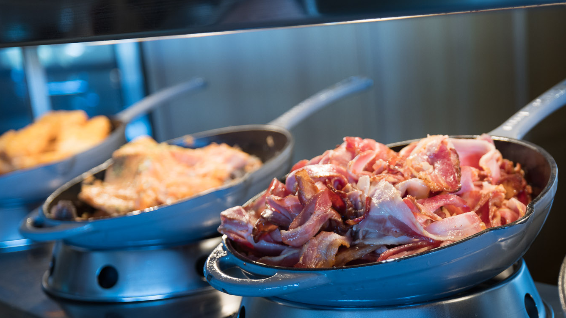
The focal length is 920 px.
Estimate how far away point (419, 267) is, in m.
0.683
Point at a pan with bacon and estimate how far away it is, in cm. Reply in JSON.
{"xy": [395, 215], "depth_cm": 71.9}
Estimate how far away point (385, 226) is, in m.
0.726
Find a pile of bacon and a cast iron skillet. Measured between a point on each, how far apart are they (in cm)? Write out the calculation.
Pile of bacon: pixel (378, 203), depth ≈ 72.1 cm
Cast iron skillet: pixel (424, 264), depth ≈ 68.3 cm
Gap in the image plane ≈ 5.9 cm
Depth gap = 72.1 − 68.3 = 3.8 cm
Total distance = √(gap in the image plane² + depth gap²) = √(5.9² + 3.8²) = 7.0 cm
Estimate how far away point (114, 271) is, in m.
1.014
